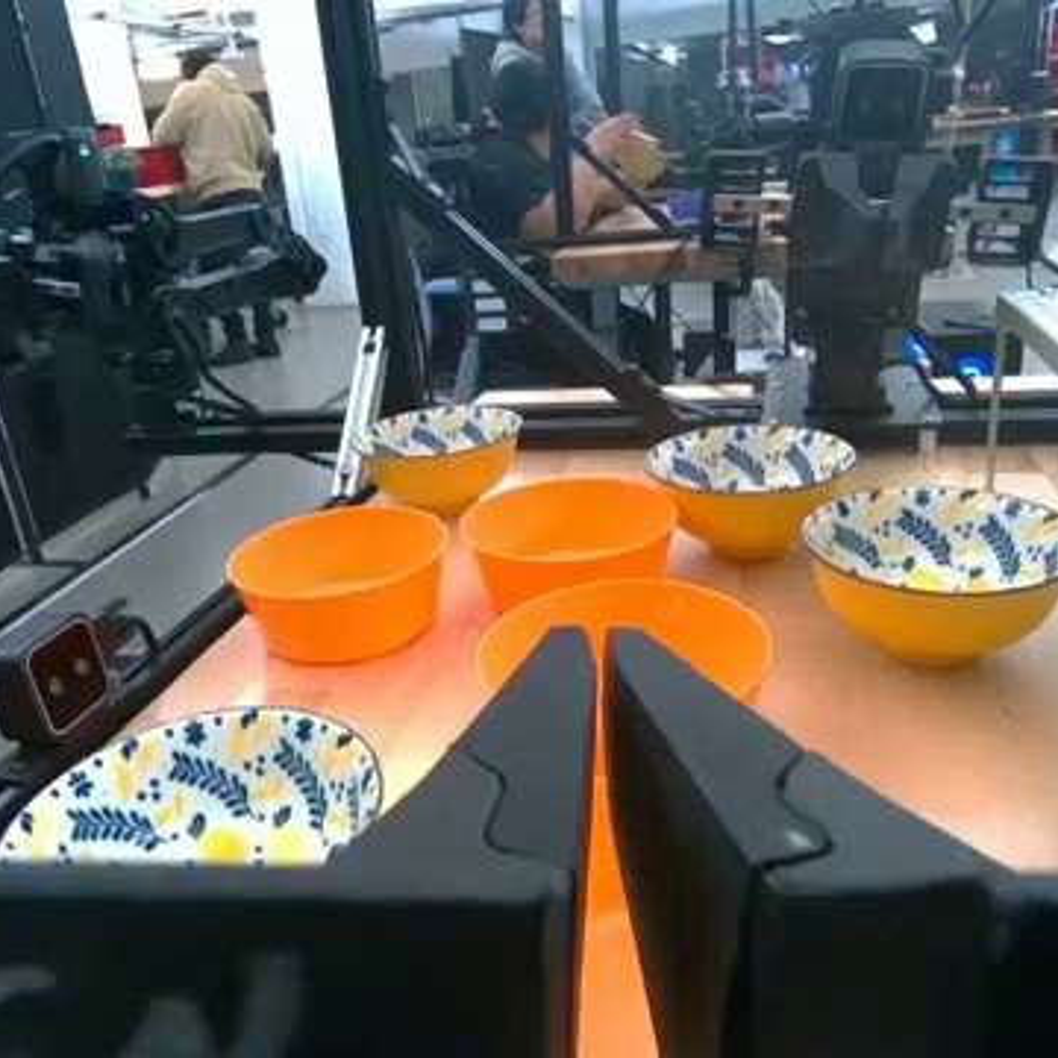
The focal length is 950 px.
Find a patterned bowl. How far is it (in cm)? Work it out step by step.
Position in the image: (239, 783)
Endpoints: (48, 786), (380, 786)
Size in the image = 380 − 48 = 332 px
Real size ≈ 10.8 cm
Distance = focal length × real size ÷ size in the image = 950 × 10.8 ÷ 332 = 30.9 cm
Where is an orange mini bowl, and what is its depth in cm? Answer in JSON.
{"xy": [342, 562], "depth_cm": 58.6}
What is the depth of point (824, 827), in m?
0.062
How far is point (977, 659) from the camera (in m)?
0.460
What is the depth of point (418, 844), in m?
0.060
